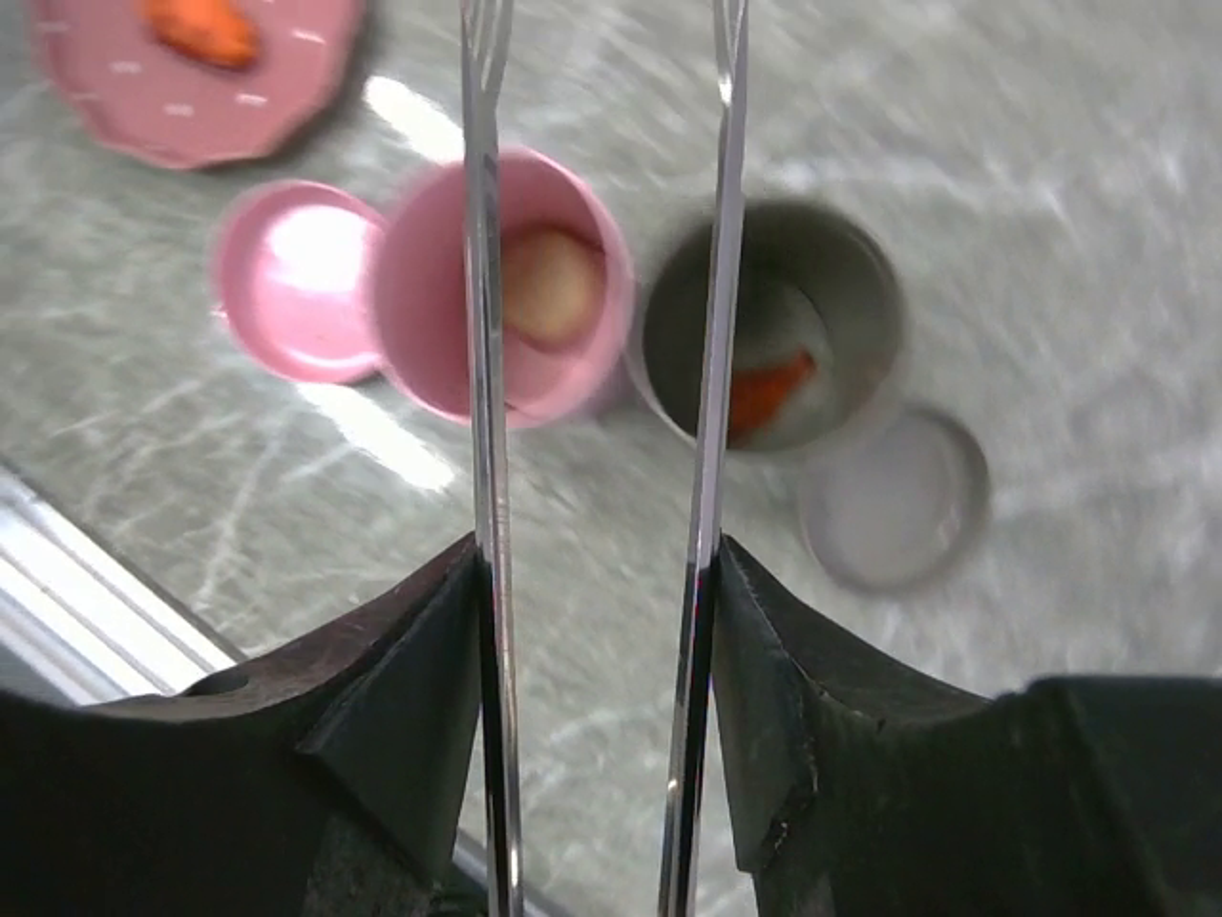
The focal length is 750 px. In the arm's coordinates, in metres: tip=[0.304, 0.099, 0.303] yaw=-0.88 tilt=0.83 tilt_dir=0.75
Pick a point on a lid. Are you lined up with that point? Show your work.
Lid: at (892, 511)
Going straight down, the gripper lands at: (656, 463)
Gap right in the image ≈ 0.135 m
Gap up in the image ≈ -0.027 m
Image right, in the arm's axes = (cos(yaw), sin(yaw)) = (cos(-0.88), sin(-0.88)) = (0.637, -0.771)
Image up, in the arm's axes = (-sin(yaw), cos(yaw)) = (0.771, 0.637)
Move = gap right × image right + gap up × image up = 0.135 × (0.637, -0.771) + (-0.027) × (0.771, 0.637) = (0.065, -0.121) m
Target = tip + move = (0.304, 0.099) + (0.065, -0.121) = (0.369, -0.022) m
Distance to move = √(0.065² + (-0.121)²) = 0.137 m
Lined up (within 0.02 m)? 0.137 ≥ 0.02, so no
